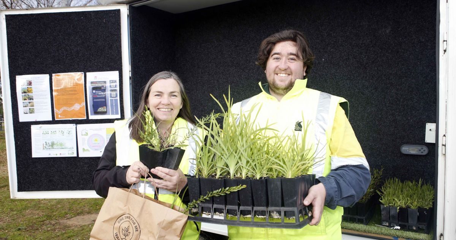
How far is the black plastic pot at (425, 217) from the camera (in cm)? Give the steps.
Endpoints: (425, 208), (425, 224)
Physical size ≈ 11.8 cm
Size in the image = 224 − 208 = 16 px
Focal length ≈ 330 px
Distance from the camera = focal length × physical size / size in the image = 330 × 11.8 / 16 = 243.4 cm
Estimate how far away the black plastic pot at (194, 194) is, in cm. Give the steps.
Endpoints: (192, 177), (195, 211)
Physical size ≈ 11.6 cm
Size in the image = √((195 − 192)² + (211 − 177)²) = 34 px
Distance from the camera = focal length × physical size / size in the image = 330 × 11.6 / 34 = 112.6 cm
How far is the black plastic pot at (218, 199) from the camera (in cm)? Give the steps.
Endpoints: (218, 179), (218, 213)
Physical size ≈ 11.1 cm
Size in the image = 213 − 179 = 34 px
Distance from the camera = focal length × physical size / size in the image = 330 × 11.1 / 34 = 107.7 cm
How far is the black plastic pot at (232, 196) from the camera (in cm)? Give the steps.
Endpoints: (231, 179), (233, 215)
Physical size ≈ 11.9 cm
Size in the image = √((233 − 231)² + (215 − 179)²) = 36 px
Distance from the camera = focal length × physical size / size in the image = 330 × 11.9 / 36 = 109.1 cm
